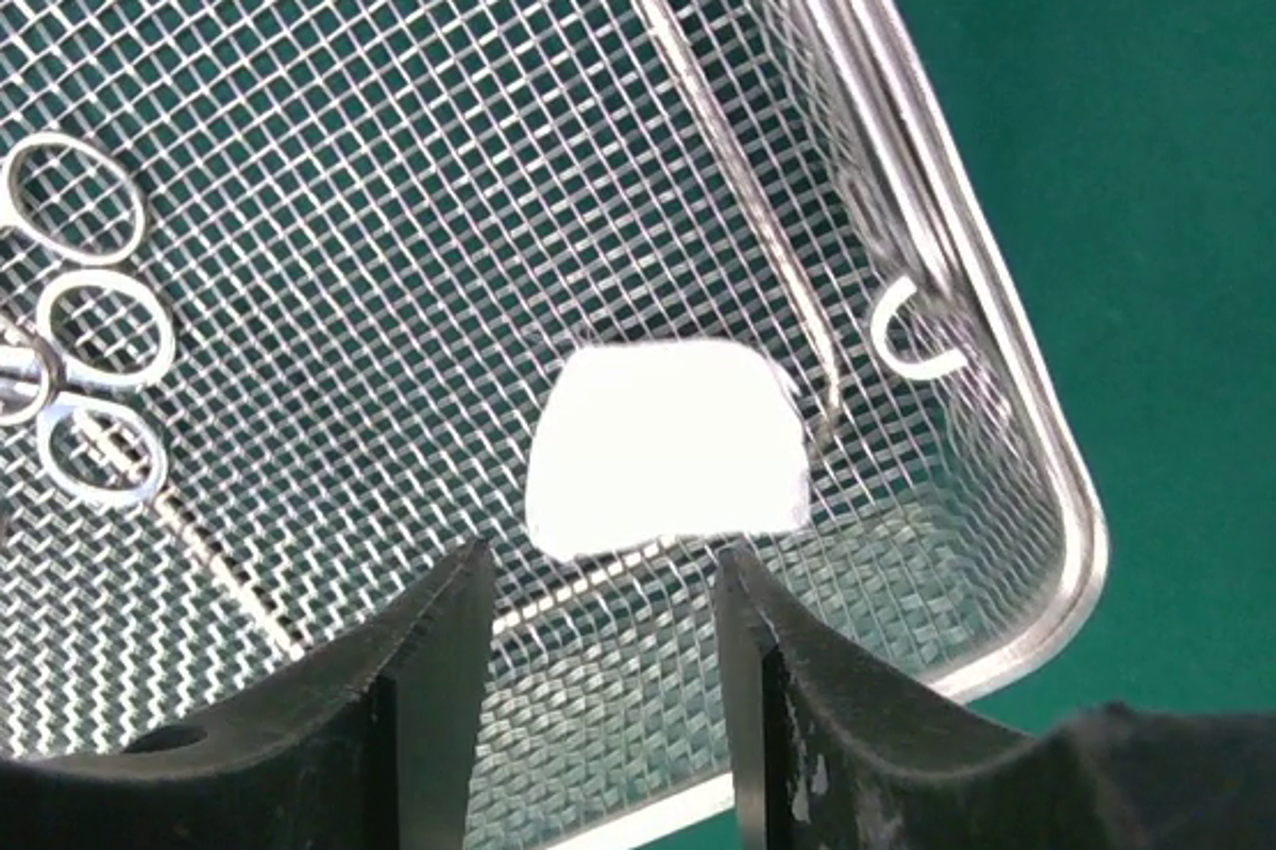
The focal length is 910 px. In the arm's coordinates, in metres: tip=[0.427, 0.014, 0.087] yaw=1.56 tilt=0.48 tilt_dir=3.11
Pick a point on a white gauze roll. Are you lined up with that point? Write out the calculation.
White gauze roll: at (666, 454)
Spot straight below the gripper: (611, 438)
Gap right in the picture ≈ 0.013 m
Gap up in the picture ≈ -0.004 m
Picture right, in the arm's axes = (cos(yaw), sin(yaw)) = (cos(1.56), sin(1.56)) = (0.011, 1.000)
Picture up, in the arm's axes = (-sin(yaw), cos(yaw)) = (-1.000, 0.011)
Move = gap right * picture right + gap up * picture up = 0.013 * (0.011, 1.000) + (-0.004) * (-1.000, 0.011) = (0.004, 0.013) m
New position = tip + move = (0.427, 0.014) + (0.004, 0.013) = (0.431, 0.027) m
Length of the move = sqrt(0.004^2 + 0.013^2) = 0.014 m
Lined up (within 0.02 m)? 0.014 < 0.02, so yes
